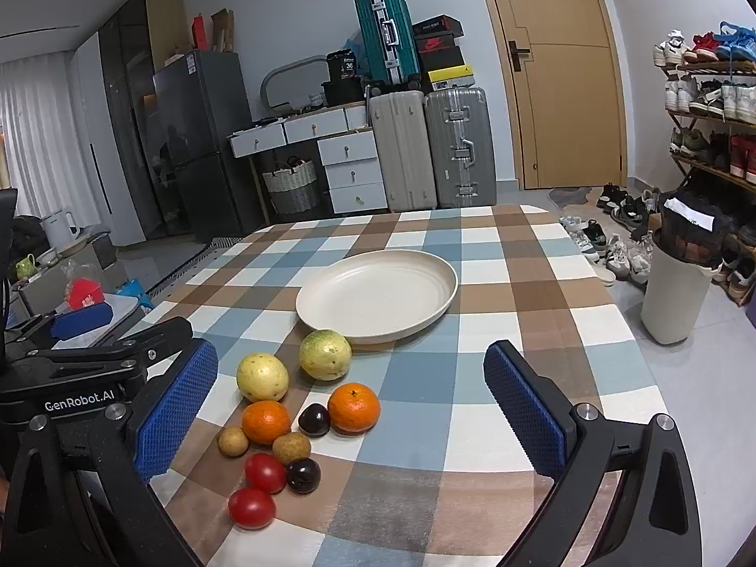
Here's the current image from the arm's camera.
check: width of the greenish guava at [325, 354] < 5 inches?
yes
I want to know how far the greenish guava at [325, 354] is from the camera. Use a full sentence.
The depth of the greenish guava at [325, 354] is 10.8 inches.
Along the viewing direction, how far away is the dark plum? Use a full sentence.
Measured from the camera, the dark plum is 9.1 inches away.
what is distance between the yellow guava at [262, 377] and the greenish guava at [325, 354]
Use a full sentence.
The distance of the yellow guava at [262, 377] from the greenish guava at [325, 354] is about 2.3 inches.
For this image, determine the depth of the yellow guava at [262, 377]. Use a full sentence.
The yellow guava at [262, 377] is at a depth of 10.2 inches.
